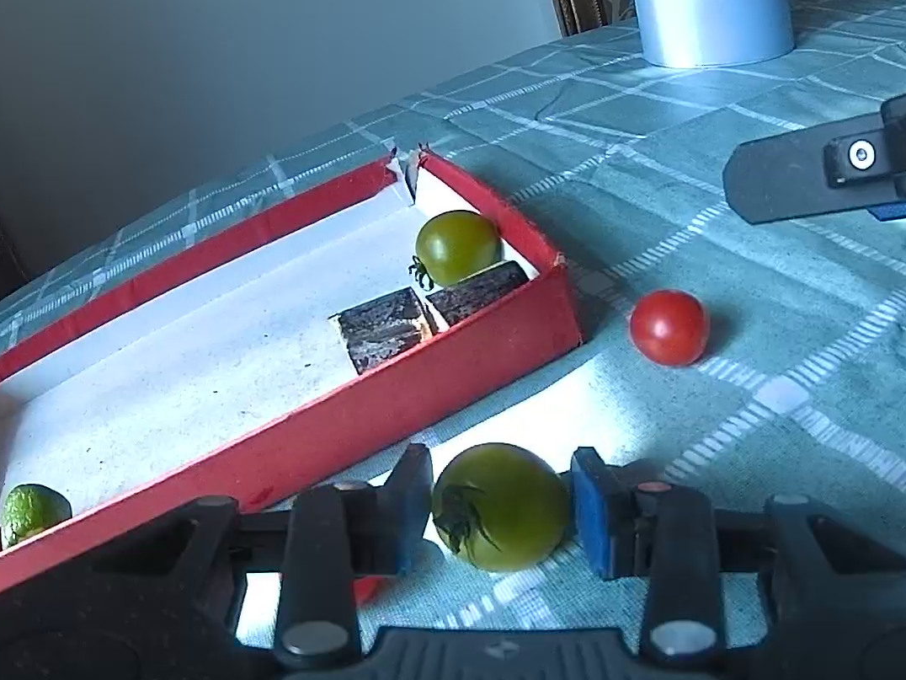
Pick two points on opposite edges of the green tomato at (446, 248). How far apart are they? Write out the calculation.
True span: about 3.8 cm
Edge pixels: (415, 264), (494, 225)
Apparent span = sqrt((494 - 415)^2 + (264 - 225)^2) = 88 px
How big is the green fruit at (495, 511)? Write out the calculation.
True span: about 2.9 cm
Edge pixels: (454, 553), (544, 463)
Apparent span = sqrt((544 - 454)^2 + (553 - 463)^2) = 127 px
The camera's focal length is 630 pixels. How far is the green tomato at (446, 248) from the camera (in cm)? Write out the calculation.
Distance = focal length * true span / apparent span = 630 * 3.8 / 88 = 27.2 cm
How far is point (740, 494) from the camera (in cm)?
14.9
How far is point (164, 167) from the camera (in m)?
1.096
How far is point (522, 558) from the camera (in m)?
0.132
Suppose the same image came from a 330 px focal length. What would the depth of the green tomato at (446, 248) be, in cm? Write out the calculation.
Distance = focal length * true span / apparent span = 330 * 3.8 / 88 = 14.2 cm
